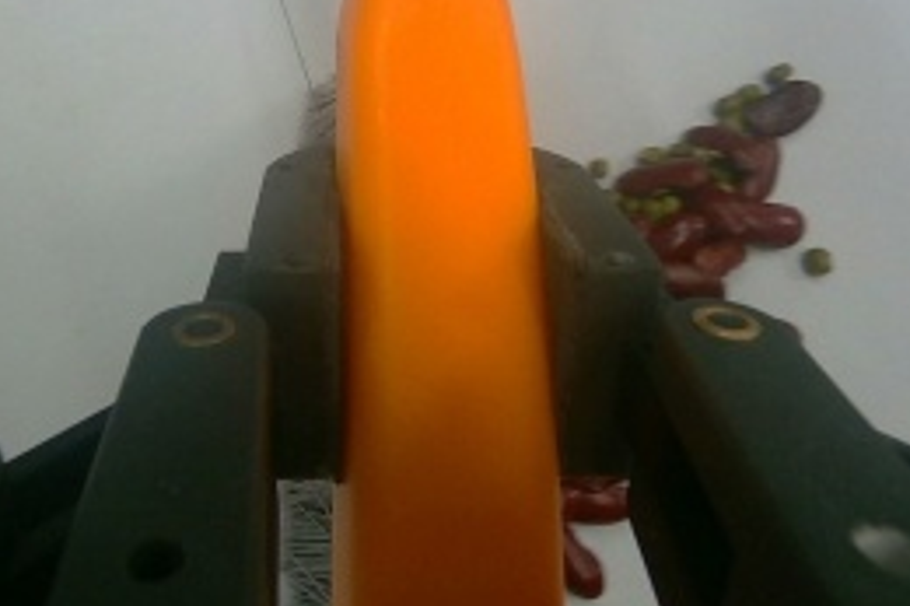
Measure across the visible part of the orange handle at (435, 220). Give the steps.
Physical size ≈ 2.2 cm
Endpoints: (348, 220), (533, 220)
Size in the image = 533 − 348 = 185 px
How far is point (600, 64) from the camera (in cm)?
16.1
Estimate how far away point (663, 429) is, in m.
0.073
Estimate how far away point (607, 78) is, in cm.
16.0
